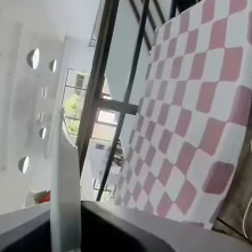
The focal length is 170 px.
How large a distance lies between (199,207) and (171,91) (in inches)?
15.97

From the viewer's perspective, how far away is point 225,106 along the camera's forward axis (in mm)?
407

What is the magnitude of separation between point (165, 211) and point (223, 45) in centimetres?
50.6

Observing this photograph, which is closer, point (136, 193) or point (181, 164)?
point (181, 164)

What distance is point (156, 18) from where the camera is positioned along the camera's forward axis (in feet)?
7.645

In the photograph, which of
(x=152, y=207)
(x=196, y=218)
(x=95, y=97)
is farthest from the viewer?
(x=95, y=97)

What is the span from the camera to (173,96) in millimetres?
638

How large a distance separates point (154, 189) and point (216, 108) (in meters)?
0.362

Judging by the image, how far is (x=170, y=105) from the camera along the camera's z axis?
65.2 cm

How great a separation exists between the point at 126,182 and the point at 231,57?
29.21 inches

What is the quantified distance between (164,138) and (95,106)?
18.08 inches

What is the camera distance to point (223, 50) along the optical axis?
42.3cm

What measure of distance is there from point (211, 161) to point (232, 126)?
3.76 inches

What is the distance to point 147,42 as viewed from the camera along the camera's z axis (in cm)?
236.0

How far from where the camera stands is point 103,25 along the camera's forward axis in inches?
33.48

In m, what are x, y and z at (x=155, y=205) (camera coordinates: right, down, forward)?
(0.112, 0.280, 0.603)

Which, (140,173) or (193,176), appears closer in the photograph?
(193,176)

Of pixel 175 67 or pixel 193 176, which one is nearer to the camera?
pixel 193 176

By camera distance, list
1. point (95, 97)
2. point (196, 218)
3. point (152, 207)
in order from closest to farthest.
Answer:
point (196, 218), point (152, 207), point (95, 97)

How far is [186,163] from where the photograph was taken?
1.669 ft

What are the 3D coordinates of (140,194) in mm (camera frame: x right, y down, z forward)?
(70, 290, 733)

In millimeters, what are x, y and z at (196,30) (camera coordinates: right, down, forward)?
(249, -310, 534)

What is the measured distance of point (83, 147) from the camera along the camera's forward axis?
3.245ft
